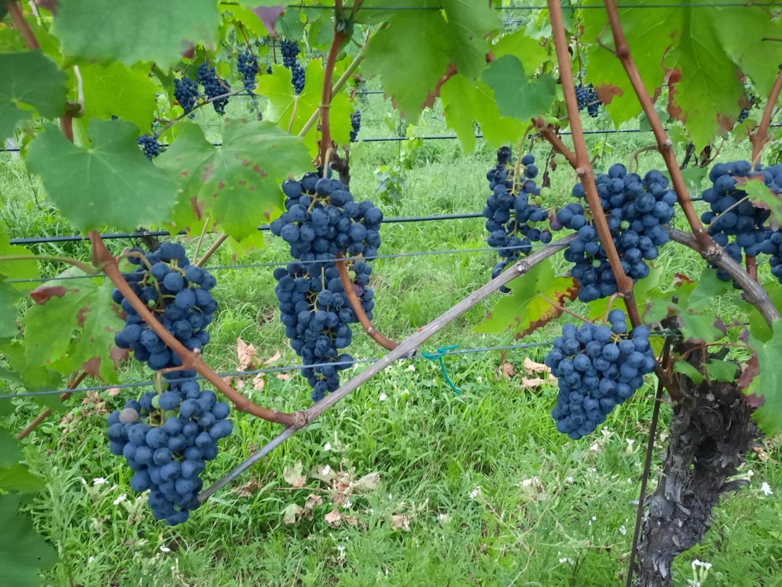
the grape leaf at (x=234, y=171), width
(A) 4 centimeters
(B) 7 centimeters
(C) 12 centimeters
C
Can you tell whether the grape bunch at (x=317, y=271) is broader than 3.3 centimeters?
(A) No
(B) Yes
B
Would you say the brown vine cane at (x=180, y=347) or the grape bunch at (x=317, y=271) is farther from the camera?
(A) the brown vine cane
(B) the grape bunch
B
